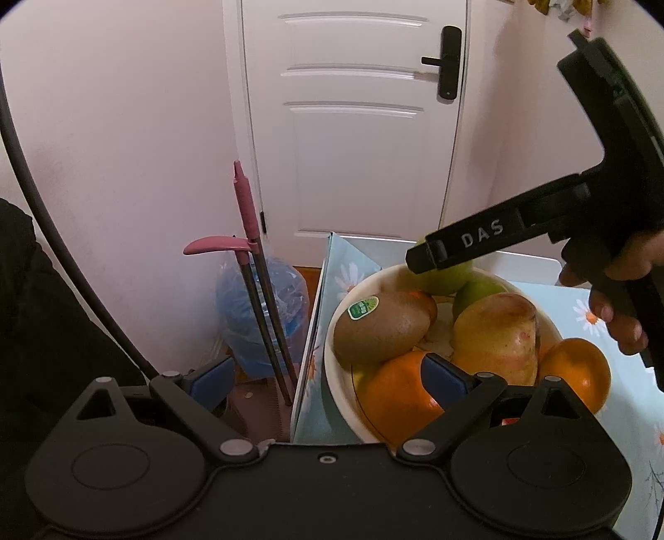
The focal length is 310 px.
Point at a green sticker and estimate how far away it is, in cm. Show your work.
Pixel: (363, 308)
Edges: (349, 315), (378, 300)
Size in the image = sqrt((378 - 349)^2 + (315 - 300)^2) = 33 px
True size: about 2.1 cm
Distance = focal length * true size / size in the image = 310 * 2.1 / 33 = 19.7 cm
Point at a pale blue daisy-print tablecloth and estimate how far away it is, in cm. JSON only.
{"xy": [564, 308], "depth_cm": 27.5}
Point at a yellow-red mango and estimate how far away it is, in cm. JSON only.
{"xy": [498, 337], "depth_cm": 15.9}
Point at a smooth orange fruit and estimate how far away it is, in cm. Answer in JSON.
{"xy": [399, 399], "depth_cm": 16.6}
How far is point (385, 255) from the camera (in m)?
0.30
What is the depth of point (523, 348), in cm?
15.2
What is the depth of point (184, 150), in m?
0.74
